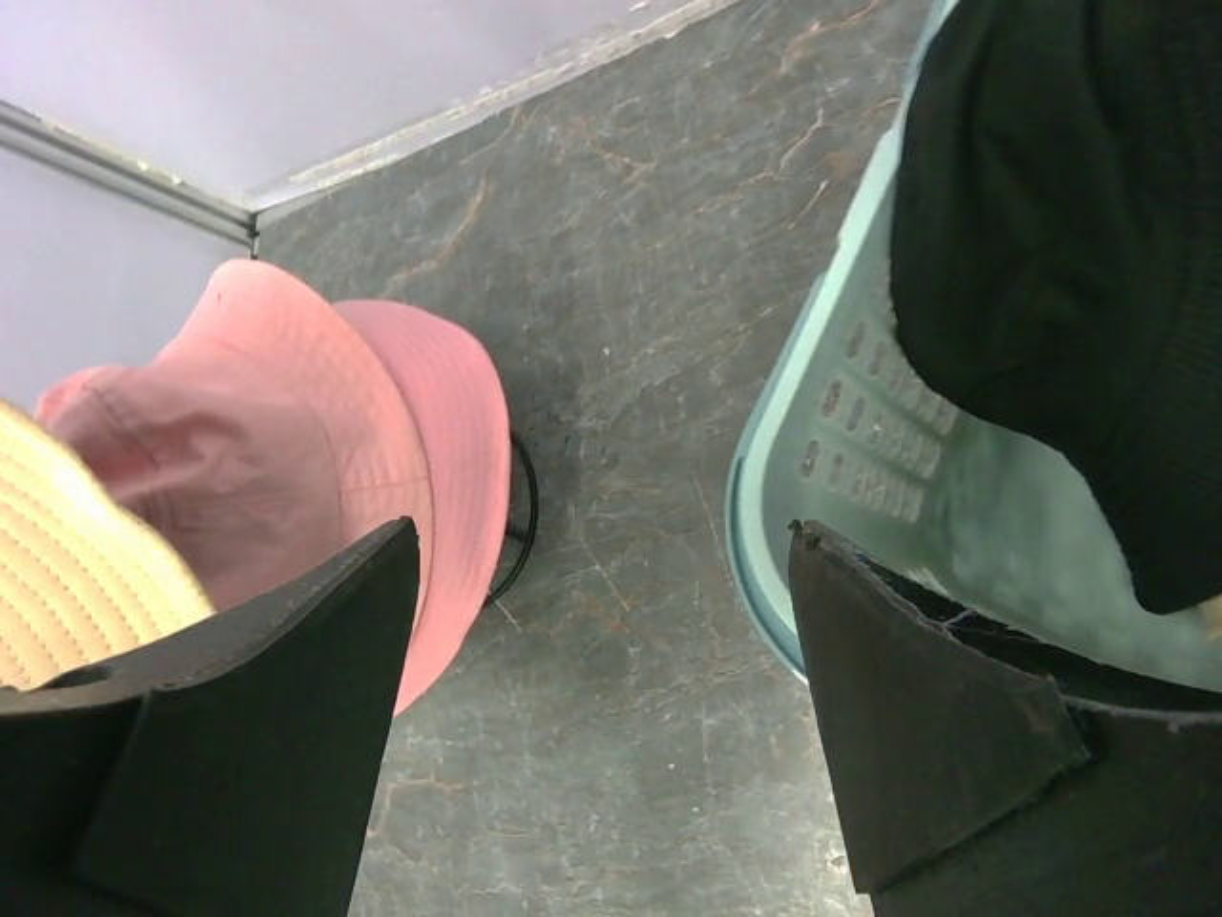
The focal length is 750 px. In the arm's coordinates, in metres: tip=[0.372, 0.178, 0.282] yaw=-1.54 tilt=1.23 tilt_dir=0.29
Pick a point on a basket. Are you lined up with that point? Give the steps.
Basket: pixel (957, 501)
Spot straight below the gripper: (780, 581)
Error right in the picture ≈ 0.025 m
Error up in the picture ≈ 0.049 m
Picture right, in the arm's axes = (cos(yaw), sin(yaw)) = (cos(-1.54), sin(-1.54)) = (0.031, -1.000)
Picture up, in the arm's axes = (-sin(yaw), cos(yaw)) = (1.000, 0.031)
Move = error right × picture right + error up × picture up = 0.025 × (0.031, -1.000) + 0.049 × (1.000, 0.031) = (0.050, -0.023) m
Goal = tip + move = (0.372, 0.178) + (0.050, -0.023) = (0.422, 0.155) m
Distance to move = √(0.050² + (-0.023)²) = 0.055 m
Lined up (within 0.02 m)? 0.055 ≥ 0.02, so no
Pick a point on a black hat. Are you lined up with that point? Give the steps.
Black hat: pixel (1058, 230)
Spot straight below the gripper: (780, 581)
Error right in the picture ≈ 0.085 m
Error up in the picture ≈ 0.095 m
Picture right, in the arm's axes = (cos(yaw), sin(yaw)) = (cos(-1.54), sin(-1.54)) = (0.031, -1.000)
Picture up, in the arm's axes = (-sin(yaw), cos(yaw)) = (1.000, 0.031)
Move = error right × picture right + error up × picture up = 0.085 × (0.031, -1.000) + 0.095 × (1.000, 0.031) = (0.098, -0.082) m
Goal = tip + move = (0.372, 0.178) + (0.098, -0.082) = (0.470, 0.096) m
Distance to move = √(0.098² + (-0.082)²) = 0.128 m
Lined up (within 0.02 m)? 0.128 ≥ 0.02, so no
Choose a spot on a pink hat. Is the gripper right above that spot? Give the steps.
Pink hat: pixel (287, 428)
Spot straight below the gripper: (780, 581)
Error right in the picture ≈ -0.223 m
Error up in the picture ≈ 0.079 m
Picture right, in the arm's axes = (cos(yaw), sin(yaw)) = (cos(-1.54), sin(-1.54)) = (0.031, -1.000)
Picture up, in the arm's axes = (-sin(yaw), cos(yaw)) = (1.000, 0.031)
Move = error right × picture right + error up × picture up = -0.223 × (0.031, -1.000) + 0.079 × (1.000, 0.031) = (0.072, 0.225) m
Goal = tip + move = (0.372, 0.178) + (0.072, 0.225) = (0.444, 0.403) m
Distance to move = √(0.072² + 0.225²) = 0.236 m
Lined up (within 0.02 m)? 0.236 ≥ 0.02, so no
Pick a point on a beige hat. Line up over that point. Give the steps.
Beige hat: pixel (96, 587)
Spot straight below the gripper: (780, 581)
Error right in the picture ≈ -0.191 m
Error up in the picture ≈ 0.000 m
Picture right, in the arm's axes = (cos(yaw), sin(yaw)) = (cos(-1.54), sin(-1.54)) = (0.031, -1.000)
Picture up, in the arm's axes = (-sin(yaw), cos(yaw)) = (1.000, 0.031)
Move = error right × picture right + error up × picture up = -0.191 × (0.031, -1.000) + 0.000 × (1.000, 0.031) = (-0.006, 0.191) m
Goal = tip + move = (0.372, 0.178) + (-0.006, 0.191) = (0.366, 0.369) m
Distance to move = √((-0.006)² + 0.191²) = 0.191 m
Already lined up (within 0.02 m)? 0.191 ≥ 0.02, so no
